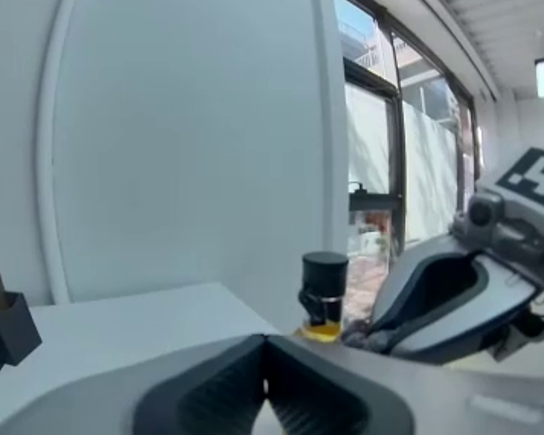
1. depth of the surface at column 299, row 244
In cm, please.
80.6 centimeters
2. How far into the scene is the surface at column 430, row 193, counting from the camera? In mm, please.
2003 millimeters
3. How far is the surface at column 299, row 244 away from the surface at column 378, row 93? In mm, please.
1325 millimeters
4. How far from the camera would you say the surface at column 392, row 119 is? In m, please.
1.547 meters
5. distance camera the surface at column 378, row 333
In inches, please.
4.6 inches
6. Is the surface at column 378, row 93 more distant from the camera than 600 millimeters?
yep
